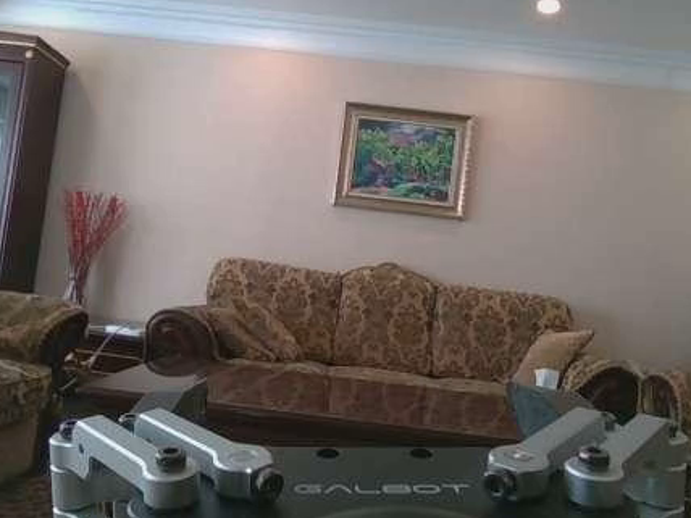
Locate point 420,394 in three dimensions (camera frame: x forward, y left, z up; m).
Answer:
(2.244, -0.262, -0.477)

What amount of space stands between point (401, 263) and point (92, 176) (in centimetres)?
197.7

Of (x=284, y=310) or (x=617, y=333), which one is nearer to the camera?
(x=284, y=310)

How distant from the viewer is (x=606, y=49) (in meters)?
3.857

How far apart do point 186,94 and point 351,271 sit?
1.520 metres

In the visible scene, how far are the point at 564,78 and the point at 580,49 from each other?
0.661 ft

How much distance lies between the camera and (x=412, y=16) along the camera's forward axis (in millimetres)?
3778

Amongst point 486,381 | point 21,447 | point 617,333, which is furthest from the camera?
point 617,333

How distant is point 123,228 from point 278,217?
95.9 cm

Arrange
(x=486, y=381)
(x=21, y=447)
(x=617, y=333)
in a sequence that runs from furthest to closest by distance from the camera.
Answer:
1. (x=617, y=333)
2. (x=486, y=381)
3. (x=21, y=447)

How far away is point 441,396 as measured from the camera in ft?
7.445

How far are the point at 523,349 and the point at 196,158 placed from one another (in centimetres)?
222.3

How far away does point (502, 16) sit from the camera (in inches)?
143.97

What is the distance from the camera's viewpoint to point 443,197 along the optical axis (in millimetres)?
3840

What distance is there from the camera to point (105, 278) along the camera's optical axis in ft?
12.563

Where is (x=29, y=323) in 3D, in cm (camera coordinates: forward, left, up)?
(231.3, 117.4, -24.0)

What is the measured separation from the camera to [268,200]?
3.852m

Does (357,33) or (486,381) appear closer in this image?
(486,381)

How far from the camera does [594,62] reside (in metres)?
3.882

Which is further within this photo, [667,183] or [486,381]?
[667,183]

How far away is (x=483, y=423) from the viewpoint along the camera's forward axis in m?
1.815

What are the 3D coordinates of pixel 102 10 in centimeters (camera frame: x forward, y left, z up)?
(392.4, 154.3, 158.0)

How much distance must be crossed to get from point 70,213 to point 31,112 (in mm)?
618
